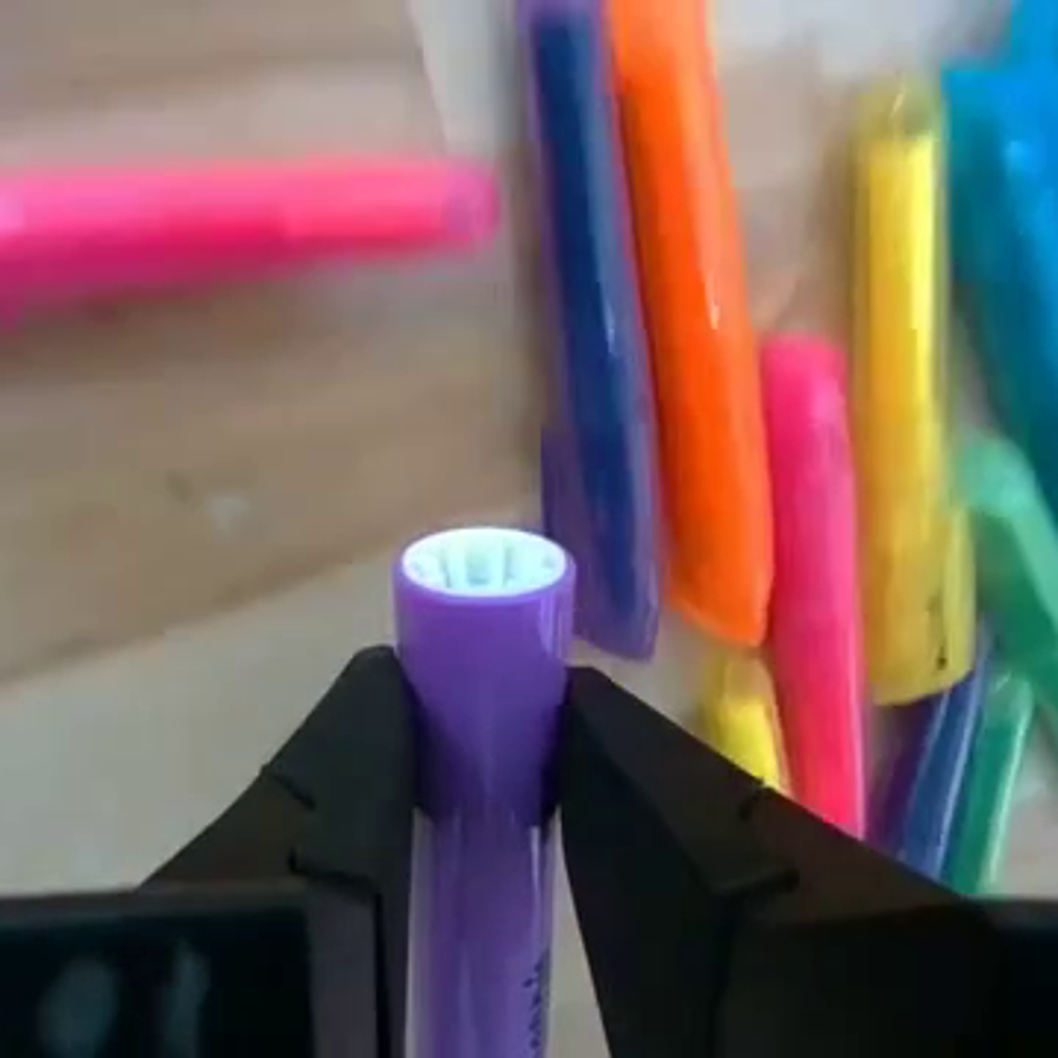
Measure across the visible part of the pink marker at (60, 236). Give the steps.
Physical span ≈ 1.4 cm
Endpoints: (53, 171), (68, 300)
Apparent span = √((68 - 53)² + (300 - 171)²) = 130 px
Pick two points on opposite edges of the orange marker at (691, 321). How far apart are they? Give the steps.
Physical span ≈ 1.2 cm
Endpoints: (649, 326), (749, 316)
Apparent span = √((749 - 649)² + (326 - 316)²) = 100 px
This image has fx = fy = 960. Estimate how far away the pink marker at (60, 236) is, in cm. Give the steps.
Depth = focal length · physical span / apparent span = 960 · 1.4 / 130 = 10.3 cm
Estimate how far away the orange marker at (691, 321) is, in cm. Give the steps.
Depth = focal length · physical span / apparent span = 960 · 1.2 / 100 = 11.5 cm
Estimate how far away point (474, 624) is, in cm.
8.9
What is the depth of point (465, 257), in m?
0.12
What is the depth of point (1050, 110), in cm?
11.8
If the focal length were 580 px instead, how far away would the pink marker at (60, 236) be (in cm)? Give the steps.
Depth = focal length · physical span / apparent span = 580 · 1.4 / 130 = 6.2 cm
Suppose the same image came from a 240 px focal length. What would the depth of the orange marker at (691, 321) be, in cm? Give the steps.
Depth = focal length · physical span / apparent span = 240 · 1.2 / 100 = 2.9 cm
